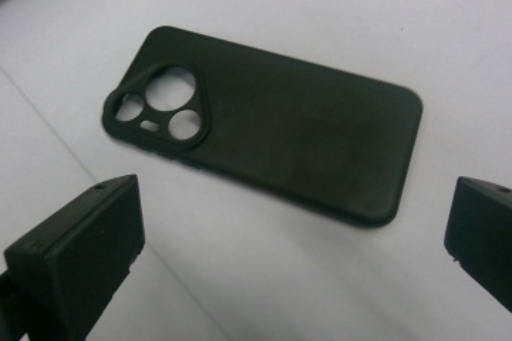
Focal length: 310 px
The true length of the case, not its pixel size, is 6.5 in.
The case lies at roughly 6.5 in from the camera.
